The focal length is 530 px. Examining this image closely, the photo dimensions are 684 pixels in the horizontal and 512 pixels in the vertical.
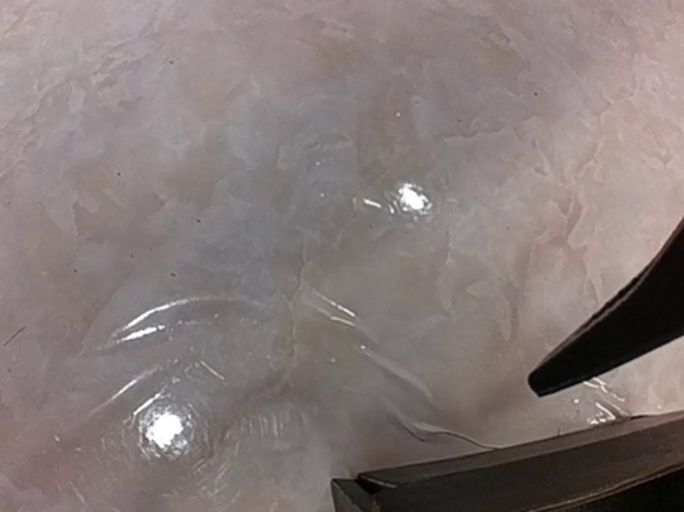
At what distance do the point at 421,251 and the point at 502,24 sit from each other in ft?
0.486

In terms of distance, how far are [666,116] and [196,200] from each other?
259mm

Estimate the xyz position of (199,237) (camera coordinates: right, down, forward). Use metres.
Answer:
(-0.056, -0.007, 0.202)

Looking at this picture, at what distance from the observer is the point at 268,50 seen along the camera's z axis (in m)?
0.238

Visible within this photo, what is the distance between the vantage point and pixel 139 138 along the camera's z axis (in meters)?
0.214

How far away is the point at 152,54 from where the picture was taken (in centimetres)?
23.0

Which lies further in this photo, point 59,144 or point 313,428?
point 59,144

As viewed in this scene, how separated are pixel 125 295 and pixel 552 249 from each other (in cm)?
17.8

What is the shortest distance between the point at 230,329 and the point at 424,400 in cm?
7.7

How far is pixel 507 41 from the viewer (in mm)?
261

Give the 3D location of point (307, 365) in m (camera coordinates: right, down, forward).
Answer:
(-0.013, 0.040, 0.191)

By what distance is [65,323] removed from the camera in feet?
0.605

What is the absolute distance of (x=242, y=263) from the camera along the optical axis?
20.1 centimetres

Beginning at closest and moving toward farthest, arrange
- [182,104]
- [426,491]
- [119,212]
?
[426,491]
[119,212]
[182,104]

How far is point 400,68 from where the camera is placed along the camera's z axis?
243 mm

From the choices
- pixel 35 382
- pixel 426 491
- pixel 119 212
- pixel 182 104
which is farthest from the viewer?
pixel 182 104

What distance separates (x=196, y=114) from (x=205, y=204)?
0.044 m

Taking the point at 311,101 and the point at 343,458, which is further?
the point at 311,101

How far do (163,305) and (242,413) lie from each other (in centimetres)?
5.0

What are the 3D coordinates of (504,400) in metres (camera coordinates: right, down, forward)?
(0.063, 0.056, 0.195)

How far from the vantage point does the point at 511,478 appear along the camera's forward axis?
10.0 centimetres

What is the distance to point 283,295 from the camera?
199 mm
